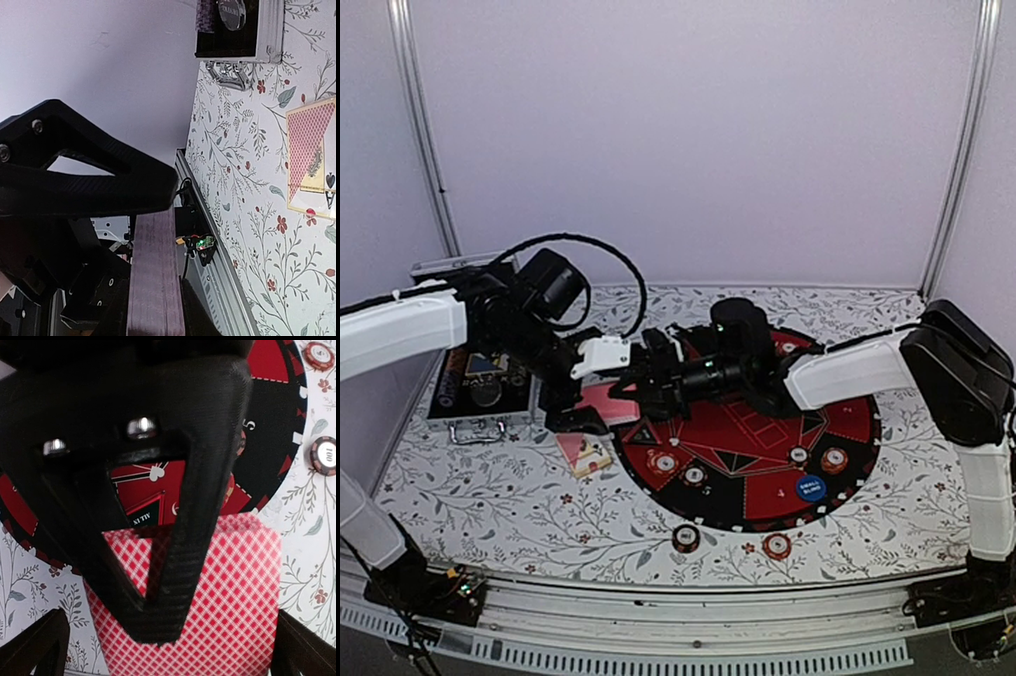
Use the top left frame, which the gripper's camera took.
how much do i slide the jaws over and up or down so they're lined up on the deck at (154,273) It needs 1 mm left and 26 mm up.
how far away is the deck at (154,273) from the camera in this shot That's 71 mm.
